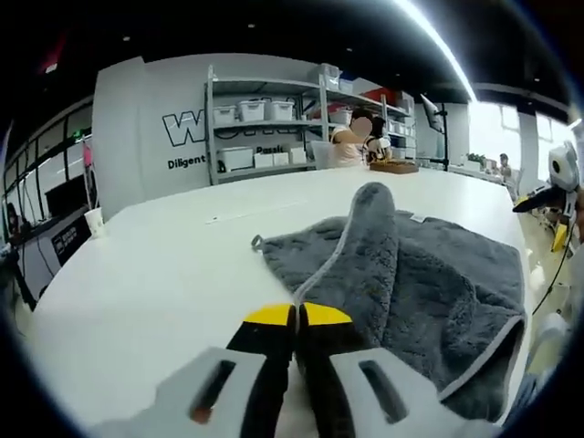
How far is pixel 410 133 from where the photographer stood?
12.337ft

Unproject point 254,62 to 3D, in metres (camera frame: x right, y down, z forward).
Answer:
(-0.646, -2.419, 2.195)

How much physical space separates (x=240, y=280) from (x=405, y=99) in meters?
5.539

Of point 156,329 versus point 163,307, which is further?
point 163,307

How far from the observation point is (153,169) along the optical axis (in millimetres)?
1939

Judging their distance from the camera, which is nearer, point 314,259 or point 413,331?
point 413,331

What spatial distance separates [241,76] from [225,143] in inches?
43.32

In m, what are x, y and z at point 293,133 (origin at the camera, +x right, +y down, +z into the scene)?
(-0.041, -1.393, 2.934)

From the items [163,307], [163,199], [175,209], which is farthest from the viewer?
[163,199]

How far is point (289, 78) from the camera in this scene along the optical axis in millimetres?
2553

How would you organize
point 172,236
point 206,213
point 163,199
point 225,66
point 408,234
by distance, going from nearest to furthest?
1. point 408,234
2. point 172,236
3. point 206,213
4. point 163,199
5. point 225,66

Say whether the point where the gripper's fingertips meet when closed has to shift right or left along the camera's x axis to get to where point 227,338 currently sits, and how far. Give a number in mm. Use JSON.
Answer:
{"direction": "left", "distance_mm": 58}

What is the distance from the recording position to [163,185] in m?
2.088

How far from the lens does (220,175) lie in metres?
2.001

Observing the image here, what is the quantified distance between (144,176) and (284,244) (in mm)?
2568

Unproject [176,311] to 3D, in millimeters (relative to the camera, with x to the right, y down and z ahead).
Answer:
(-132, 102, 165)

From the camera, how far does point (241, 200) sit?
606mm

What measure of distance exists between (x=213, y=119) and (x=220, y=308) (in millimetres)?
2265

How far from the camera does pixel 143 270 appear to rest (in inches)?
9.14

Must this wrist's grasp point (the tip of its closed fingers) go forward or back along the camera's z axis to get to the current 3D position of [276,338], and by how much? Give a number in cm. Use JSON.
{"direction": "back", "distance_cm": 5.5}

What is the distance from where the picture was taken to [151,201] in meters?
0.789

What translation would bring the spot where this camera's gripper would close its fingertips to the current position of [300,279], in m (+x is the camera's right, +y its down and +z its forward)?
(0.008, 0.016, 0.080)

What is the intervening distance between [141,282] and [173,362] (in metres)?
0.160

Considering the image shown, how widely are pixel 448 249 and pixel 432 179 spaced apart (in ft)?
3.014

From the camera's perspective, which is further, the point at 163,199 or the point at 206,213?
the point at 163,199

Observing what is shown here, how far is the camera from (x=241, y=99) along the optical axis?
2288 mm

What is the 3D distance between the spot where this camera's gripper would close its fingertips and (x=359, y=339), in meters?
0.067
